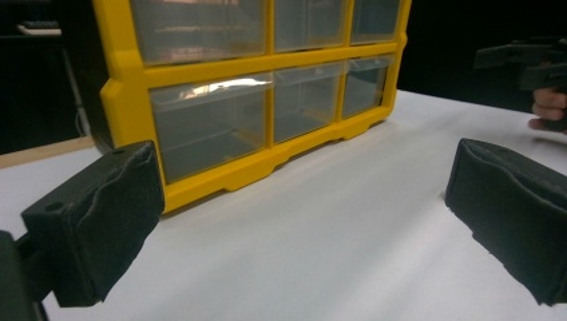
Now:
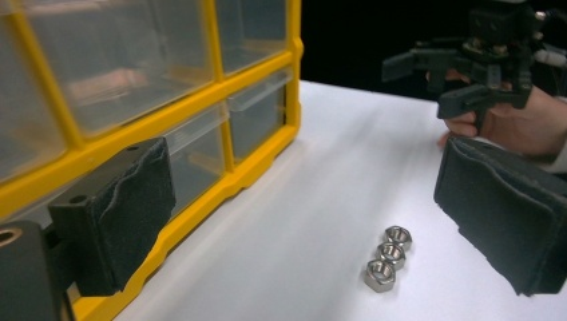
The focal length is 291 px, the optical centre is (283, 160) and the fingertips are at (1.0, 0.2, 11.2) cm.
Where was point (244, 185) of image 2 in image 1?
[344, 135]
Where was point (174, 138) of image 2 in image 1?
[315, 70]
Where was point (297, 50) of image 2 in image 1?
[402, 41]
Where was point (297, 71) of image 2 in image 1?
[399, 59]
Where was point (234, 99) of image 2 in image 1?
[354, 62]
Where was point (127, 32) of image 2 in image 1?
out of view
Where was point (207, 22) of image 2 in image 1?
[348, 2]
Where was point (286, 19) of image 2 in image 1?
[397, 17]
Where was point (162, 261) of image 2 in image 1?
[287, 160]
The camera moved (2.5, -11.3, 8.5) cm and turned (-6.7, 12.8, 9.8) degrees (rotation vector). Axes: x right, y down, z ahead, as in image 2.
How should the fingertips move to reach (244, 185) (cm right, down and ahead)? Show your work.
In image 1: (344, 135)
Lens distortion: small
Corrected for the turn = (344, 135) rotated by (6.7, -12.8, -9.8) degrees = (271, 97)
Parallax in y = 97 - 185 = -88 px
Pixels from centre = 97 - 160 = -63 px
Depth = (focal length * move down - pixels from centre * move ahead) / parallax = (291 * (-11.3) - (-63) * 8.5) / (-88) = (-3288.3 - (-535.5)) / (-88) = -2752.8 / (-88) = 31.3 cm
Right of the camera = (x - centre x) * depth / focal length = (244 - 283) * 31.3 / 291 = -4.2 cm
Down from the camera = (y - centre y) * depth / focal length = (185 - 160) * 31.3 / 291 = 2.7 cm
From the fingertips = (right, down, depth) - fingertips = (-4.2, 2.7, 31.3) - (1.0, 0.2, 11.2) = (-5.2, 2.5, 20.1) cm
Between the fingers? no
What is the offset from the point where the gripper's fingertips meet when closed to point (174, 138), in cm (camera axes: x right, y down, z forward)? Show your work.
In image 1: (315, 70)
Lens distortion: small
Corrected for the turn = (315, 70) rotated by (6.7, -12.8, -9.8) degrees = (230, 32)
Parallax in y = 32 - 138 = -106 px
Pixels from centre = 32 - 160 = -128 px
Depth = (focal length * move down - pixels from centre * move ahead) / parallax = (291 * (-11.3) - (-128) * 8.5) / (-106) = (-3288.3 - (-1088)) / (-106) = -2200.3 / (-106) = 20.8 cm
Right of the camera = (x - centre x) * depth / focal length = (174 - 283) * 20.8 / 291 = -7.8 cm
Down from the camera = (y - centre y) * depth / focal length = (138 - 160) * 20.8 / 291 = -1.6 cm
From the fingertips = (right, down, depth) - fingertips = (-7.8, -1.6, 20.8) - (1.0, 0.2, 11.2) = (-8.8, -1.8, 9.6) cm
Between the fingers? no
